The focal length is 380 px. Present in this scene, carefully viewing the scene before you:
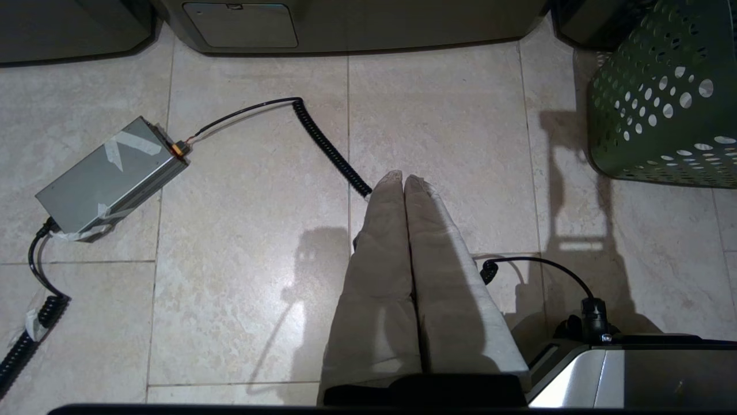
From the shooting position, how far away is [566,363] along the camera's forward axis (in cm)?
38.9

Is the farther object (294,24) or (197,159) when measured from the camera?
(197,159)

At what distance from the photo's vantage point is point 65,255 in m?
0.652

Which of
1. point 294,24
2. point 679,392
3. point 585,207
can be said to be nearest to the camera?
point 679,392

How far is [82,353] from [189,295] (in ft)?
0.649

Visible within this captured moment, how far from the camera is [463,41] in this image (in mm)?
689

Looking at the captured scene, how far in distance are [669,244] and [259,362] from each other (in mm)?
735

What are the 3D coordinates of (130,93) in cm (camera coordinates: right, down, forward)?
(-43.9, -21.7, 69.7)

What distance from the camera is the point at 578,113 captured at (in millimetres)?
703

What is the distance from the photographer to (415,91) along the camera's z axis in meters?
0.705

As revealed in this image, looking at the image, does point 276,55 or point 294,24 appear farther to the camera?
point 276,55

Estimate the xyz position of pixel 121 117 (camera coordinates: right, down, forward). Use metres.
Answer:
(-0.450, -0.169, 0.688)

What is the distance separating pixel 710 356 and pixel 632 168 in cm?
31.7

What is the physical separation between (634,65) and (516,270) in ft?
1.163

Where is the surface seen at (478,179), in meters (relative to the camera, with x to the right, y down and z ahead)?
(0.197, -0.056, 0.677)

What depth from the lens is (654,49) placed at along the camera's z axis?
50.6 centimetres

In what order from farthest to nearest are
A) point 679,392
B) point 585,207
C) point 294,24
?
point 585,207, point 294,24, point 679,392

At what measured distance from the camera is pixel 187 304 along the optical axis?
639mm

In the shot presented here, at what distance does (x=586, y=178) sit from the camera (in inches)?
26.77

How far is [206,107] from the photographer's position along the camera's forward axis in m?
0.694

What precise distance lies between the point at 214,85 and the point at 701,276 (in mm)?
930

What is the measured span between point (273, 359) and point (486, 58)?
663 millimetres
